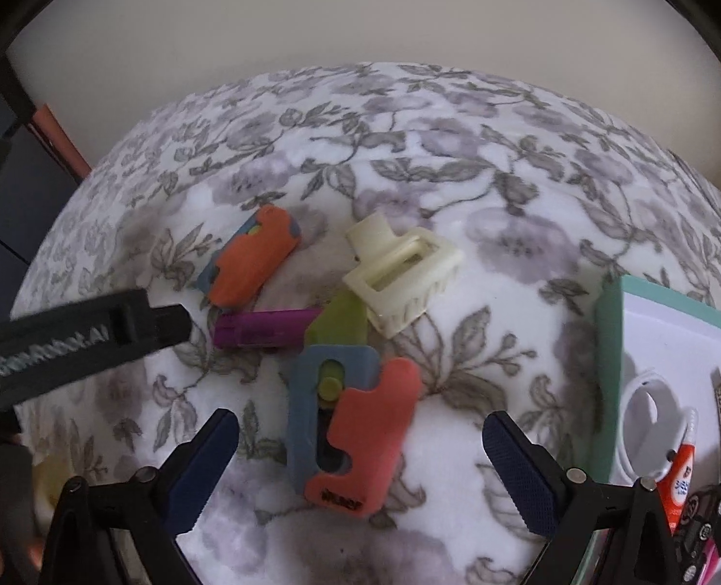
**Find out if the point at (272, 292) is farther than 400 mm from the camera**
nope

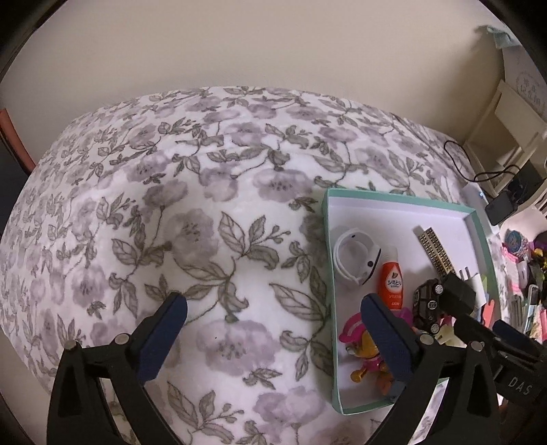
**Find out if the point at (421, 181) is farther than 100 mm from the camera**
yep

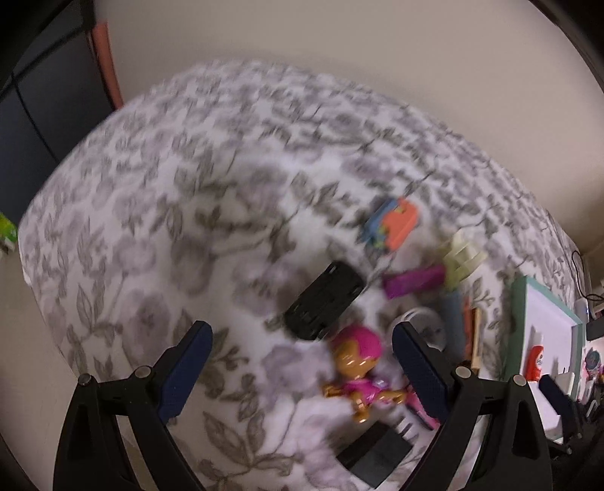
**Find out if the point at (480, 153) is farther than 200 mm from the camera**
yep

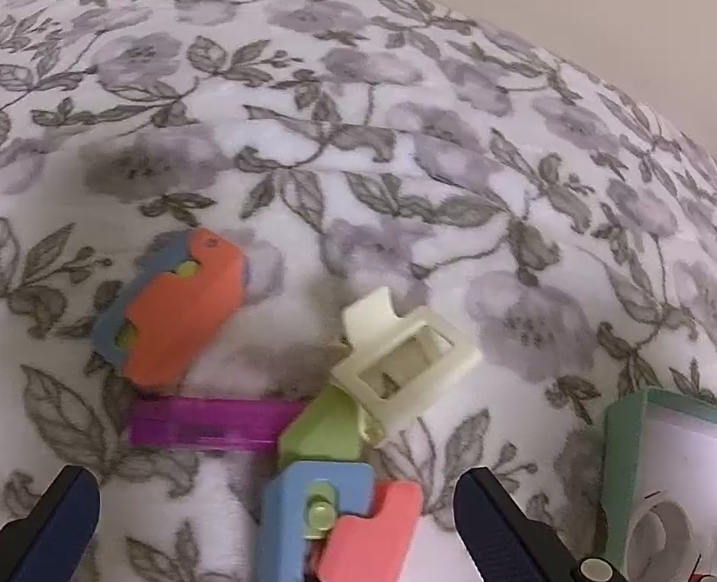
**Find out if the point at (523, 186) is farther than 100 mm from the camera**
yep

